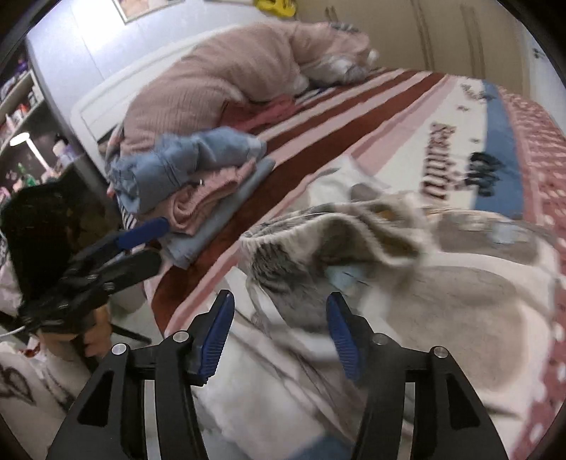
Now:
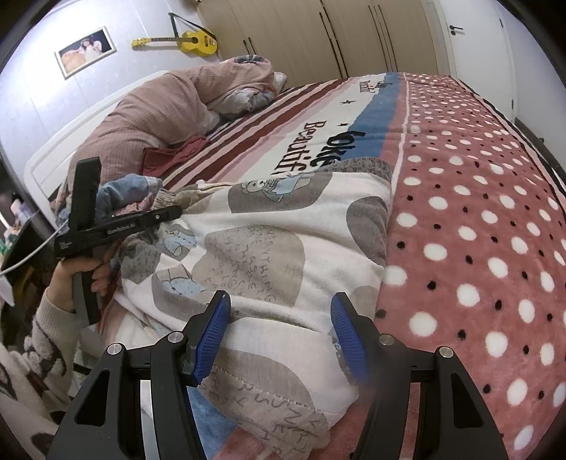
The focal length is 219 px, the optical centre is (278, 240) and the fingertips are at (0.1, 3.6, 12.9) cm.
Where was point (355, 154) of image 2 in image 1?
[506, 192]
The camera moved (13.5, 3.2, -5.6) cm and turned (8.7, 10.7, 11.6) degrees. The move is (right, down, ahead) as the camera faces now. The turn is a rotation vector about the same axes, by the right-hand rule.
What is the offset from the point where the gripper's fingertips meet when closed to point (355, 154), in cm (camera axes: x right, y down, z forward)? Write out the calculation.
In image 1: (506, 192)
Lens distortion: too large to triangulate
Estimated depth ≈ 28.3 cm
Right of the camera ≈ 11.2 cm
Down from the camera ≈ -12.4 cm
From the fingertips = (right, down, depth) - fingertips = (11.2, -12.4, 28.3) - (0.1, 3.6, 12.9) = (11.1, -16.0, 15.4) cm
Between the fingers? no
